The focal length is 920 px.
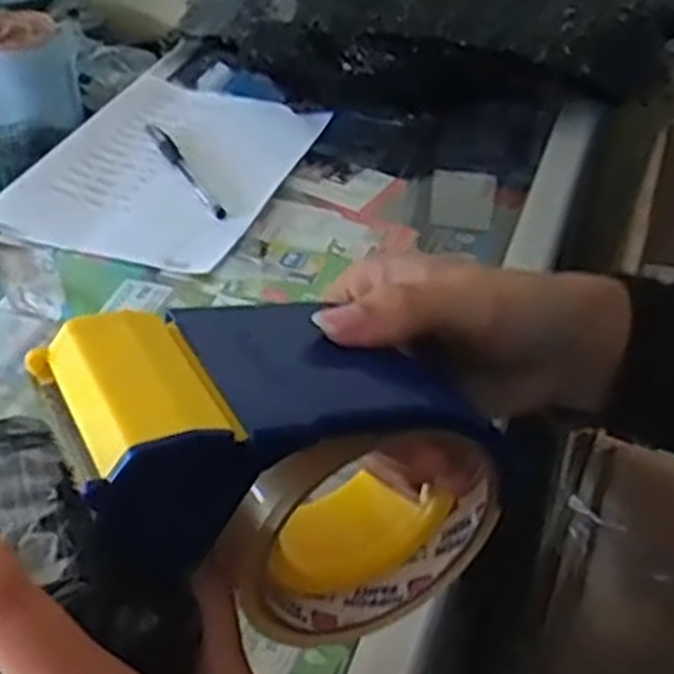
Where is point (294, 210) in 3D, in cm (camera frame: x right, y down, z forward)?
(-3.1, -9.3, 68.1)

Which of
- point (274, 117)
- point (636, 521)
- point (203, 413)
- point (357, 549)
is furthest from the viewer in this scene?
point (274, 117)

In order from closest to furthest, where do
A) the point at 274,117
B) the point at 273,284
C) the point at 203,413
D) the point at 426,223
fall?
the point at 203,413 → the point at 273,284 → the point at 274,117 → the point at 426,223

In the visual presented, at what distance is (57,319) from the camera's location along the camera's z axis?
66.2 centimetres

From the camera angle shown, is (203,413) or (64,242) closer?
(203,413)

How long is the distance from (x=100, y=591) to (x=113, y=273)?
42.8 cm

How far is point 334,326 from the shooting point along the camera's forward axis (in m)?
0.254

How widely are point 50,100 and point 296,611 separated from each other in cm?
97.0

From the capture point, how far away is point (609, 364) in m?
0.331

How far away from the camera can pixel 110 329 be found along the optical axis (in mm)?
238

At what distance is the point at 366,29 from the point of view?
767mm

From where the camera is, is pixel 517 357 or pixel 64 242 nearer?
pixel 517 357

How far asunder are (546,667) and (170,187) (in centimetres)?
43.6

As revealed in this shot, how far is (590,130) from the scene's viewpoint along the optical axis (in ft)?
2.647

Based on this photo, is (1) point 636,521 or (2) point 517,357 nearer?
(2) point 517,357

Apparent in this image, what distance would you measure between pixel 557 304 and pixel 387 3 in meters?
0.611

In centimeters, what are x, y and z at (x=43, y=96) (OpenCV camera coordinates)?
(-34.9, -28.6, 110.1)

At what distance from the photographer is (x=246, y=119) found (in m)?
0.771

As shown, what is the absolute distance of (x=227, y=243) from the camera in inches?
24.52

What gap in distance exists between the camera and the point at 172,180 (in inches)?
26.87

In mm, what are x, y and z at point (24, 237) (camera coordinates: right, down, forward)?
(-212, -67, 625)

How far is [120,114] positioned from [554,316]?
21.67 inches

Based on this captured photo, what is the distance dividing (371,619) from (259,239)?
382 mm
